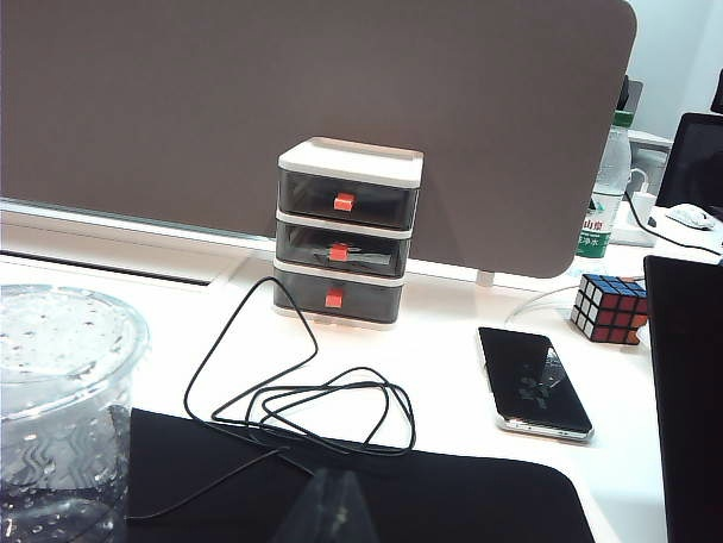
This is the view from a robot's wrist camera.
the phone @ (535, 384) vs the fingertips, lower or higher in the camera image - higher
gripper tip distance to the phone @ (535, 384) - 0.398 m
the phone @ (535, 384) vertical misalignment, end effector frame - 0.236 m down
